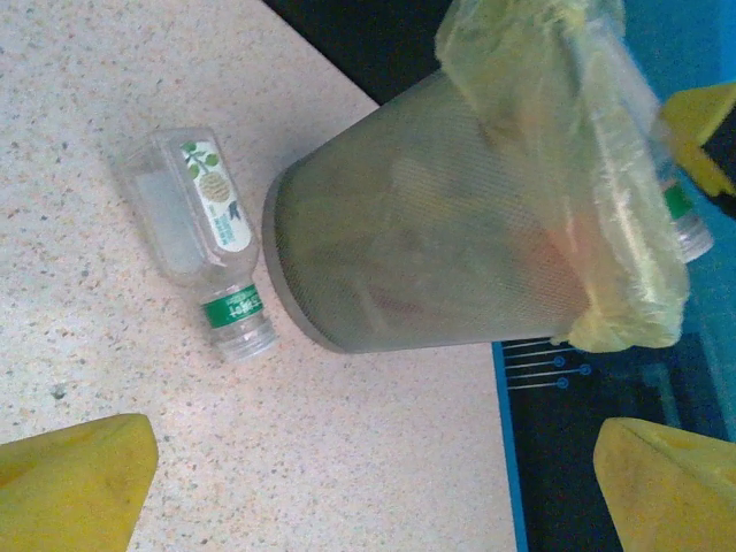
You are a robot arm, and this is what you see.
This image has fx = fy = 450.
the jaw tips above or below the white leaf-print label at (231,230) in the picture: Below.
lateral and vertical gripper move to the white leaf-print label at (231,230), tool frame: Left by 9.7cm; down by 3.8cm.
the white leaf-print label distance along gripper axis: 21.4cm.
